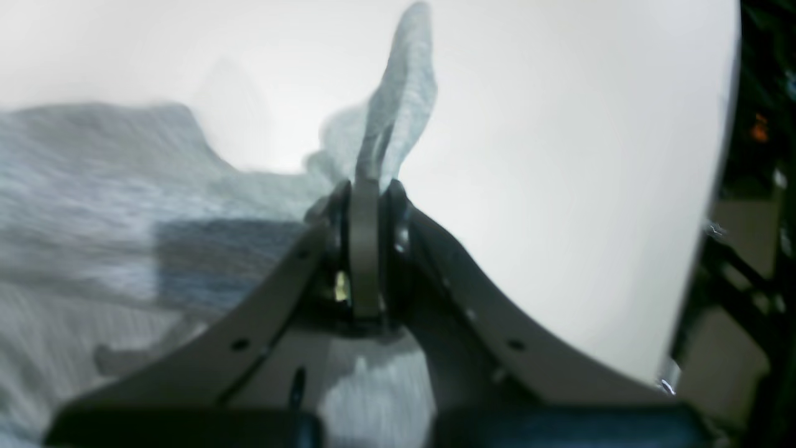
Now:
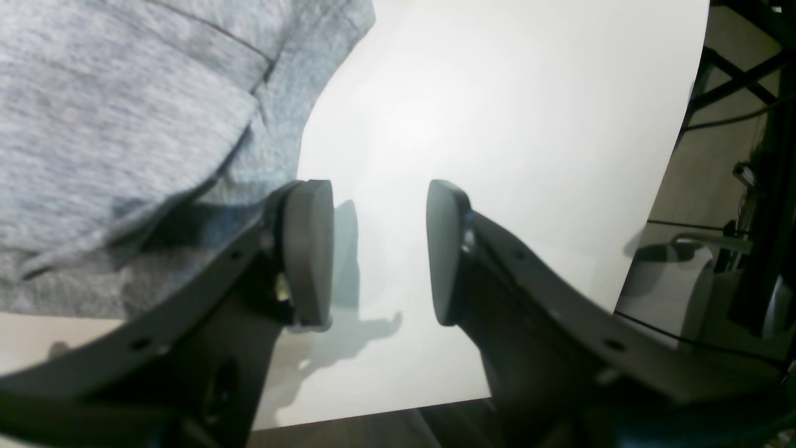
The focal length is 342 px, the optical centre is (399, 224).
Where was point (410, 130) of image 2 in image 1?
out of view
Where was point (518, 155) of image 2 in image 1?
out of view
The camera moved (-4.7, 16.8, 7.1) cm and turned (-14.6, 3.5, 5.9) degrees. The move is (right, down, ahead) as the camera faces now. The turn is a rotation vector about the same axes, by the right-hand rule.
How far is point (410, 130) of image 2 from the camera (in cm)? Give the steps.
In image 1: out of view, so can't triangulate
Depth: about 19.6 cm
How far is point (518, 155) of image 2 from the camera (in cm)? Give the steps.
In image 1: out of view, so can't triangulate
Depth: about 23.2 cm
